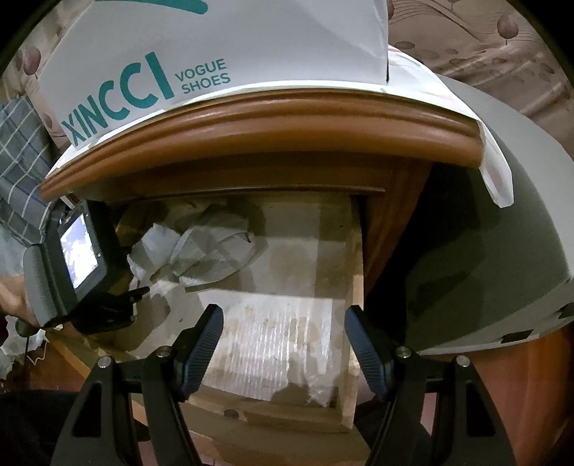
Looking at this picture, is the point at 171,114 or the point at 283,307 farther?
the point at 283,307

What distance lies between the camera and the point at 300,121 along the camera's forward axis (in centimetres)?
8.8

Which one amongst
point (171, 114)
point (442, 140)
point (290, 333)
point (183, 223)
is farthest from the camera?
point (183, 223)

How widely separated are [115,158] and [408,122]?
0.592 ft

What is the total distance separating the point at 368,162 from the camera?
131 millimetres

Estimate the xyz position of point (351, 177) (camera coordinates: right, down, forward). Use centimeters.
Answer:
(4.9, -5.0, 14.7)

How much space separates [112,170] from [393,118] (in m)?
0.18

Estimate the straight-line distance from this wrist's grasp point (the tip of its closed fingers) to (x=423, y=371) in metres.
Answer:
0.09

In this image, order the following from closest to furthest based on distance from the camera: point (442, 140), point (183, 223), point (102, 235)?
point (442, 140) → point (102, 235) → point (183, 223)

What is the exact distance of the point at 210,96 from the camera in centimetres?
8.8

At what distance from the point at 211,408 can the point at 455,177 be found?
0.38m

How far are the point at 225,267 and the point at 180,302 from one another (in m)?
0.09

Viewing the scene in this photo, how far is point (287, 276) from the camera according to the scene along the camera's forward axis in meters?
0.28

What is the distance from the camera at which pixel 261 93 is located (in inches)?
3.38

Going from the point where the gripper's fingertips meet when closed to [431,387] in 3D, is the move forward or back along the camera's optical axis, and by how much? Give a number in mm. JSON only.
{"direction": "back", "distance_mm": 71}

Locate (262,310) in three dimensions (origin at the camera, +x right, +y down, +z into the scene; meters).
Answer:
(-0.025, 0.076, 0.259)

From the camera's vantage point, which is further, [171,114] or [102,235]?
[102,235]

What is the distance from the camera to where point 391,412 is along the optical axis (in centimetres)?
4.5

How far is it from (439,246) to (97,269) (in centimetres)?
41.1

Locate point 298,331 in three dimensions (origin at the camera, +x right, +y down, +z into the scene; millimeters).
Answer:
(18, 96, 240)

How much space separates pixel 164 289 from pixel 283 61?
0.32m

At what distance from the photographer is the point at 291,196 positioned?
1.081ft

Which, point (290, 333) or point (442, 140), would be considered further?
point (290, 333)

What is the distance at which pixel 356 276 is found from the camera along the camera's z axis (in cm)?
19.4

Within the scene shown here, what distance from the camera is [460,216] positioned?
205 millimetres

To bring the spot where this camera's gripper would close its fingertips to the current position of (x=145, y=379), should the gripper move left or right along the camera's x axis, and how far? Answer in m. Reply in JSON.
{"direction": "left", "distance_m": 0.048}

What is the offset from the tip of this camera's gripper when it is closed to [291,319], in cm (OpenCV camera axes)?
(0.9, 4.8, 12.0)
